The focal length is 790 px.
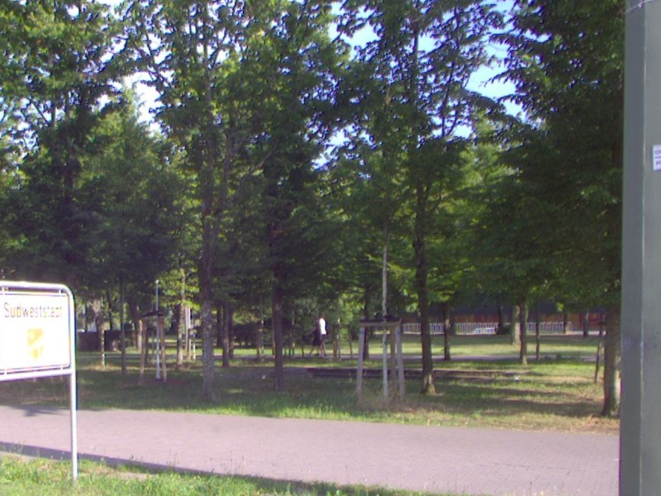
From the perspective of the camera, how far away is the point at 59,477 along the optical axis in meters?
6.71

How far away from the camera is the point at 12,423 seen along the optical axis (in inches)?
395

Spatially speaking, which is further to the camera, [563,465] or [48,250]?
[48,250]

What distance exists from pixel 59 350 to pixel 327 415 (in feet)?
17.3

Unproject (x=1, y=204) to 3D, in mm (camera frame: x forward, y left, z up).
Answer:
(15616, 6782, 952)

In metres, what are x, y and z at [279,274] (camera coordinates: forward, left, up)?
(16.26, 1.05, -0.52)

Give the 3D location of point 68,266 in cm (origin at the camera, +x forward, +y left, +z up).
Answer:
(1382, 473, -27)

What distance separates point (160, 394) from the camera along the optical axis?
14.1m

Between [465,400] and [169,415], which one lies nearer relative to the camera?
[169,415]

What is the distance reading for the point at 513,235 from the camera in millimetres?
11321

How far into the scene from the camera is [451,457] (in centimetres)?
792

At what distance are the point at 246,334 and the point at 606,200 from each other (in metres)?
39.3

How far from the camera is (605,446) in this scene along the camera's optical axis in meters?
8.60

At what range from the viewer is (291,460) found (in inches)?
304

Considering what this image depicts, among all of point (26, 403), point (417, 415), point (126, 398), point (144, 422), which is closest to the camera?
point (144, 422)

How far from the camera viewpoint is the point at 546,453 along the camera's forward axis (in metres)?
8.22

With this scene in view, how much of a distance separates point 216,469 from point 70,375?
1.73 metres

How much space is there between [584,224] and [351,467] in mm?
4653

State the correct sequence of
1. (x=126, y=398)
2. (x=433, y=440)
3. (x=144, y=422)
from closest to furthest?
(x=433, y=440) → (x=144, y=422) → (x=126, y=398)

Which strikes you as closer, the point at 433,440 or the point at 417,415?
the point at 433,440

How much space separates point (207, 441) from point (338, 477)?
7.38ft

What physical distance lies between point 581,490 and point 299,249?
10219mm

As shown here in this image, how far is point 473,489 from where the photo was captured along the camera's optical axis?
665 centimetres
